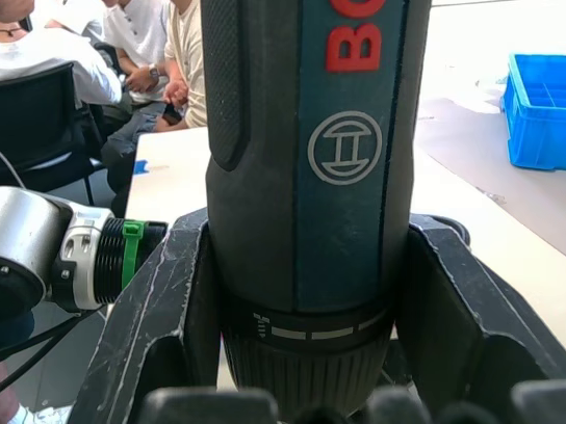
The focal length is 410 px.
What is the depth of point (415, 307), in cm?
7.4
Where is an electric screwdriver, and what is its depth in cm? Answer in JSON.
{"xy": [316, 19], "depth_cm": 5.4}
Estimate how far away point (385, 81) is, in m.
0.059
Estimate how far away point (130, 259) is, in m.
0.255
